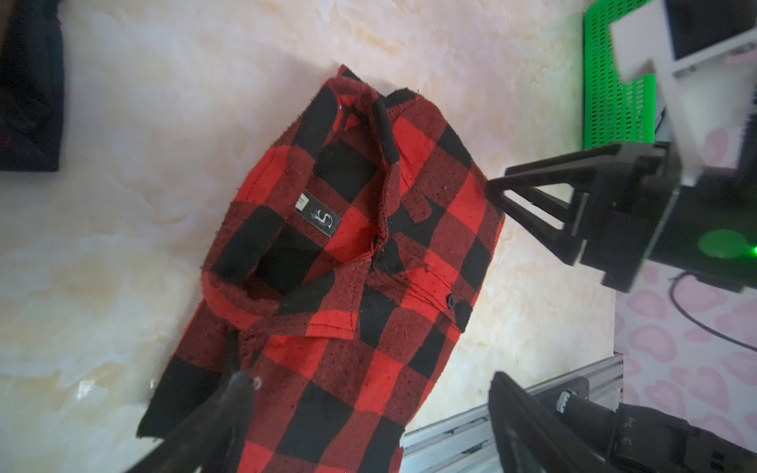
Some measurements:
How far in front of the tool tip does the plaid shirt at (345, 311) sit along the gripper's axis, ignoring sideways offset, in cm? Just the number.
8.3
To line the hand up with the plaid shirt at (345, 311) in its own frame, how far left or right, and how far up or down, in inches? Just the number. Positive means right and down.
-0.6, 1.6
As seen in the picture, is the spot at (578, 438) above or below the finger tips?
below
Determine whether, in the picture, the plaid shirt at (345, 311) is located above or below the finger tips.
above
